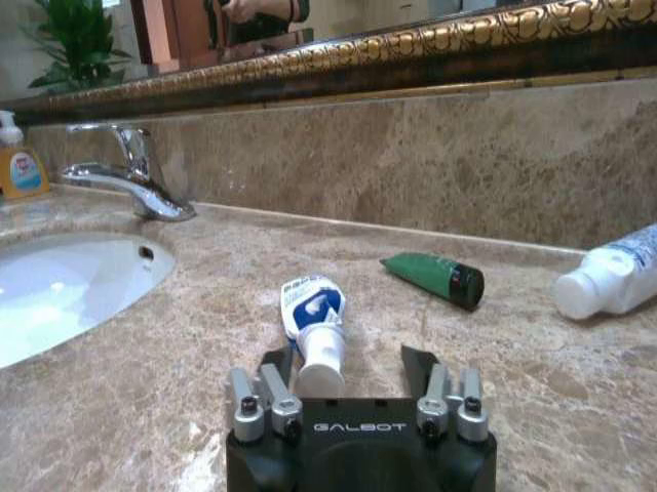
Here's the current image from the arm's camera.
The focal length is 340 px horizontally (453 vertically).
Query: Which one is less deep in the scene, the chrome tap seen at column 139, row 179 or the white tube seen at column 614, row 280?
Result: the white tube
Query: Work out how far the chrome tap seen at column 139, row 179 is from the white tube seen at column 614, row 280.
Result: approx. 61.1 centimeters
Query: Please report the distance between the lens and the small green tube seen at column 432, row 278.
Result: approx. 29.3 centimeters
